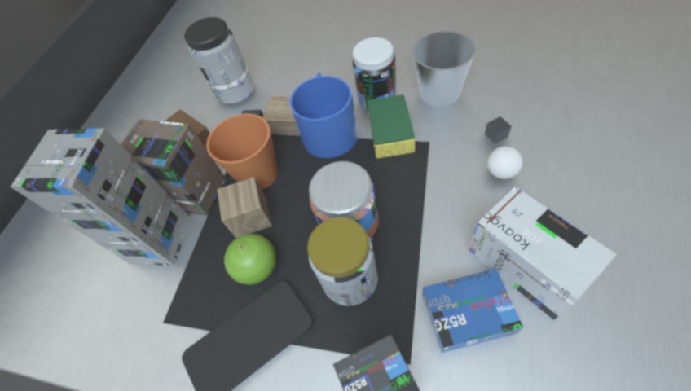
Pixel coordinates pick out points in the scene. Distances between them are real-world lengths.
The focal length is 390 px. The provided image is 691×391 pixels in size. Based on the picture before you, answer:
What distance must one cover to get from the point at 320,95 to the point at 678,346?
20.48 inches

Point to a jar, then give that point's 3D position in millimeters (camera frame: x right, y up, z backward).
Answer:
(219, 59), at (-196, 211, -600)

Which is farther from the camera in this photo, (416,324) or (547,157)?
(547,157)

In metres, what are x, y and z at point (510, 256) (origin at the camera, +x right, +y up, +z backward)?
(0.172, -0.063, -0.402)

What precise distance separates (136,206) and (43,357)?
229 mm

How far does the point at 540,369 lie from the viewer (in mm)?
393

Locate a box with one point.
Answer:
(177, 163)

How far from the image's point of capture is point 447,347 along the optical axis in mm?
395

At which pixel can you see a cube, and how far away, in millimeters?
(244, 208), 488 millimeters

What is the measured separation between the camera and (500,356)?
0.405 metres

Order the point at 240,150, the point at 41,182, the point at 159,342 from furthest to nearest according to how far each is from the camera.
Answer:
the point at 240,150 → the point at 159,342 → the point at 41,182

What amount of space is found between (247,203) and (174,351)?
0.636 ft

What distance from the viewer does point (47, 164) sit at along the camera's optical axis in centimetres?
37.9

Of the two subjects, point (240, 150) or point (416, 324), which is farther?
point (240, 150)

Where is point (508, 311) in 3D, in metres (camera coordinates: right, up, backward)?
(0.170, -0.121, -0.401)

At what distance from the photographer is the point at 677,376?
37.4 centimetres

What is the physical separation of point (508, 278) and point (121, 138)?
649 mm

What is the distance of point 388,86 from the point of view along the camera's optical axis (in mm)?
580

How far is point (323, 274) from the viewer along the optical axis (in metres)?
0.388

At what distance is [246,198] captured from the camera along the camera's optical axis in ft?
1.626

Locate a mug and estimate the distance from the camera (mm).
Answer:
(323, 104), 603 mm
